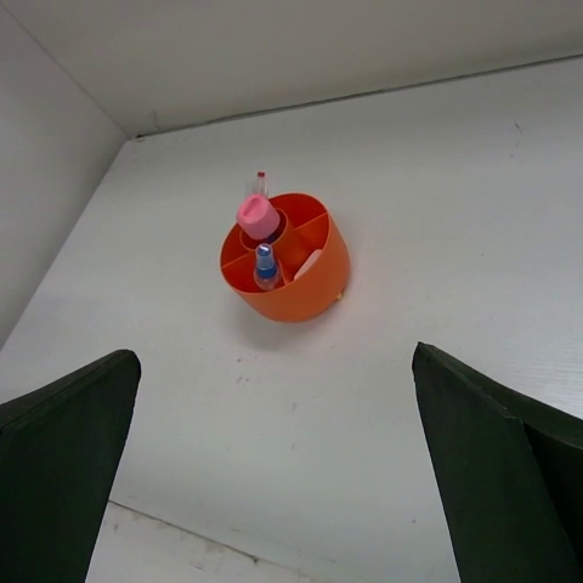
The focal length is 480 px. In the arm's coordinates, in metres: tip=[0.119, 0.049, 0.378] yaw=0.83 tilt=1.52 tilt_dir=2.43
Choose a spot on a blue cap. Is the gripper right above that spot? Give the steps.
Blue cap: pixel (266, 261)
Going straight down, the gripper lands at: (465, 543)
Error right in the picture: about -0.127 m
Error up in the picture: about 0.256 m
Picture right, in the arm's axes = (cos(yaw), sin(yaw)) = (cos(0.83), sin(0.83)) = (0.675, 0.738)
Picture up, in the arm's axes = (-sin(yaw), cos(yaw)) = (-0.738, 0.675)
Move = error right * picture right + error up * picture up = -0.127 * (0.675, 0.738) + 0.256 * (-0.738, 0.675) = (-0.275, 0.079) m
New position = tip + move = (0.119, 0.049) + (-0.275, 0.079) = (-0.156, 0.128) m
Distance to move = sqrt((-0.275)^2 + 0.079^2) = 0.286 m
Lined up (within 0.02 m)? 0.286 >= 0.02, so no
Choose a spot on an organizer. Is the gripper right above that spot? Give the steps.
Organizer: pixel (301, 298)
Going straight down, the gripper lands at: (465, 543)
Error right in the picture: about -0.120 m
Error up in the picture: about 0.256 m
Picture right, in the arm's axes = (cos(yaw), sin(yaw)) = (cos(0.83), sin(0.83)) = (0.675, 0.738)
Picture up, in the arm's axes = (-sin(yaw), cos(yaw)) = (-0.738, 0.675)
Move = error right * picture right + error up * picture up = -0.120 * (0.675, 0.738) + 0.256 * (-0.738, 0.675) = (-0.270, 0.084) m
New position = tip + move = (0.119, 0.049) + (-0.270, 0.084) = (-0.151, 0.133) m
Distance to move = sqrt((-0.270)^2 + 0.084^2) = 0.283 m
Lined up (within 0.02 m)? 0.283 >= 0.02, so no
